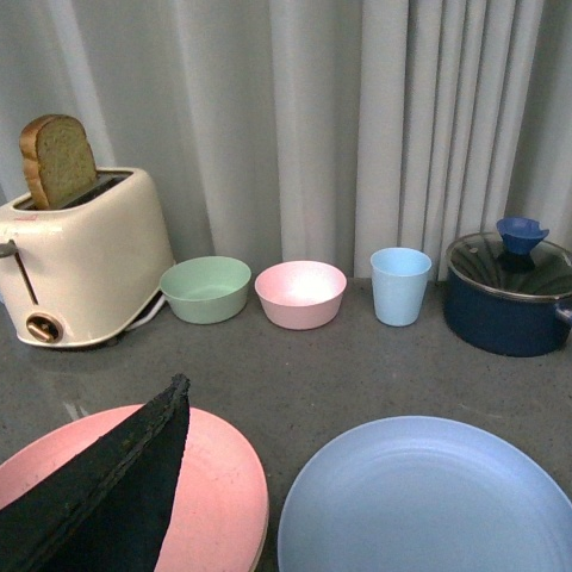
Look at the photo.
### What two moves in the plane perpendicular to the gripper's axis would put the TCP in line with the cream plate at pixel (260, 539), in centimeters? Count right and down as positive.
-6.7, 24.8

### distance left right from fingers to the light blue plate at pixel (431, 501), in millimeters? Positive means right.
64

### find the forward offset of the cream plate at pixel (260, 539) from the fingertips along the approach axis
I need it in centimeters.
12.5

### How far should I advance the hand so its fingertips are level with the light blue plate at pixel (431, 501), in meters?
0.174

